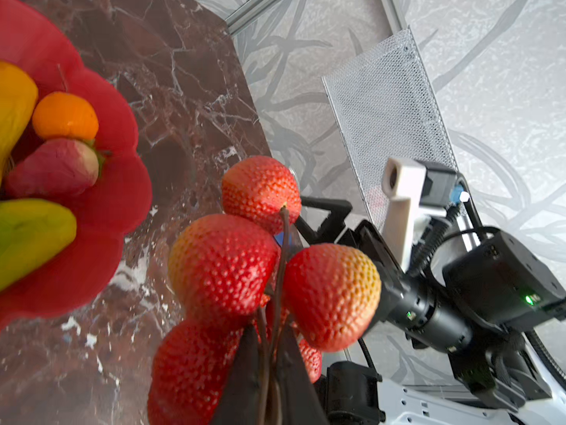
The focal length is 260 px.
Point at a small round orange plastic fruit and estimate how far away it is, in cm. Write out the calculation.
Location: (65, 116)
Endpoints: (65, 93), (65, 137)
Apparent size = 137 − 93 = 44 px
Physical size ≈ 3.8 cm
Depth = focal length × physical size / apparent size = 260 × 3.8 / 44 = 22.5 cm
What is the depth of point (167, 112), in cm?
41.1
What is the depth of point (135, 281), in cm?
29.1
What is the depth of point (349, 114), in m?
0.571
